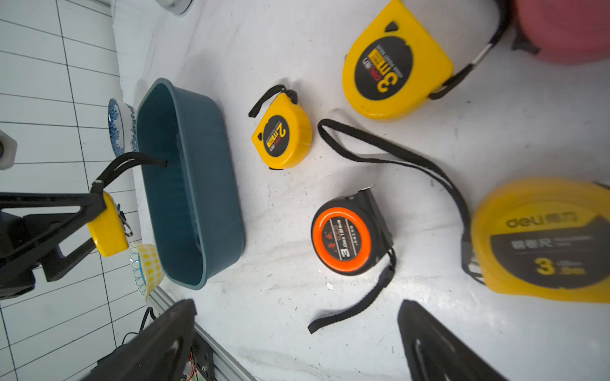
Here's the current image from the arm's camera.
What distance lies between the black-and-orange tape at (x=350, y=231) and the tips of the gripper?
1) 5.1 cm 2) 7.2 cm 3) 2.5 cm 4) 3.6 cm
2
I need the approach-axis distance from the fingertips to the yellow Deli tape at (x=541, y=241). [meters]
0.017 m
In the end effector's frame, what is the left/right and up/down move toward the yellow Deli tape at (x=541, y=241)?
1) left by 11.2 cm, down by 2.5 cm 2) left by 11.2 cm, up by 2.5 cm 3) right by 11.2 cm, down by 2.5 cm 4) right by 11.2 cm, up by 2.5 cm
4
